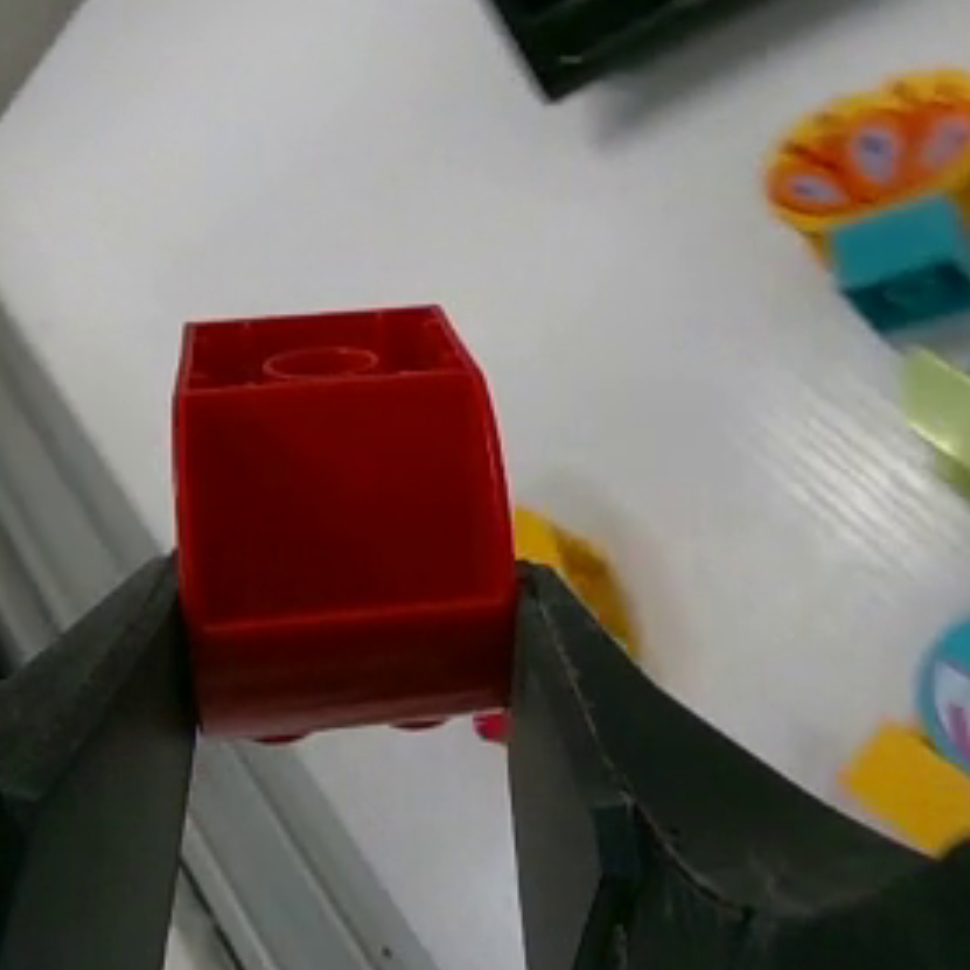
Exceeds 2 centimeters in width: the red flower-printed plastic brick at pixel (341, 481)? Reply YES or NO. YES
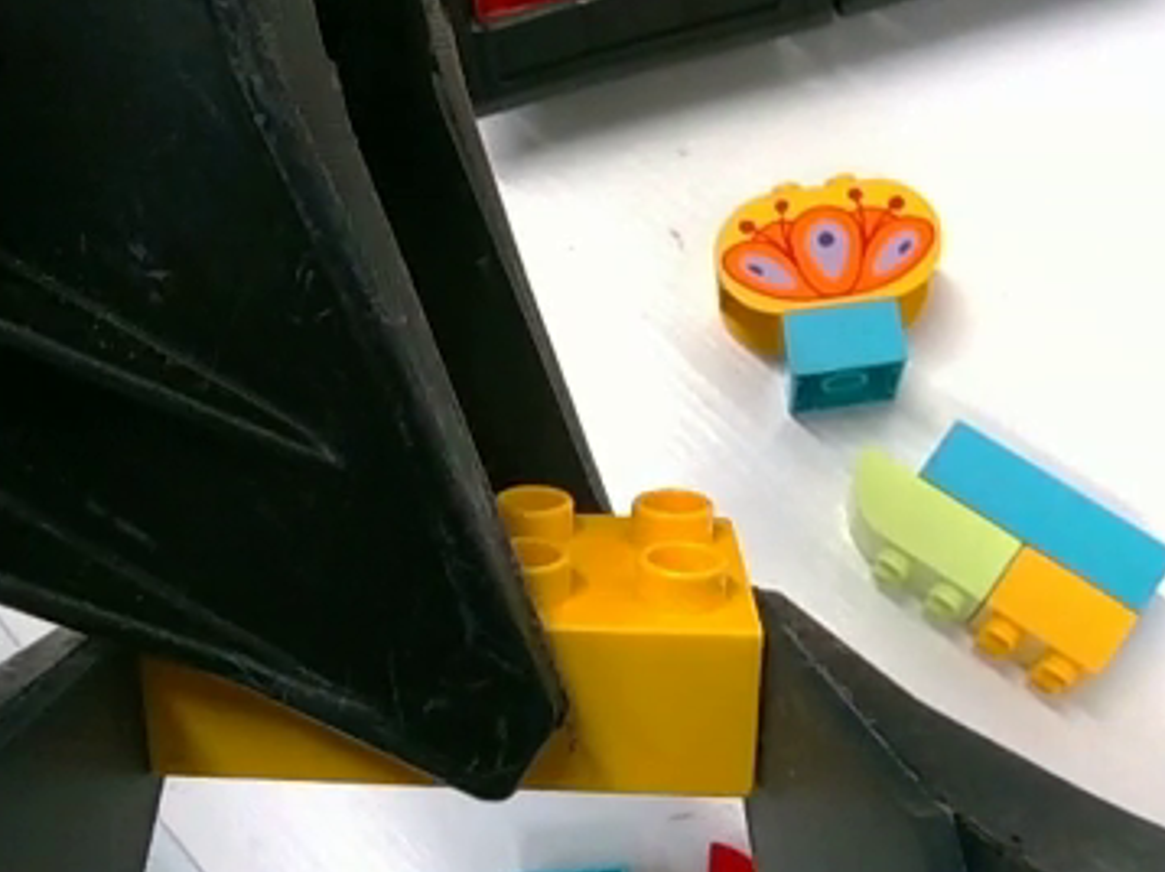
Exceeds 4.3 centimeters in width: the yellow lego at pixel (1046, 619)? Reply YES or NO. NO
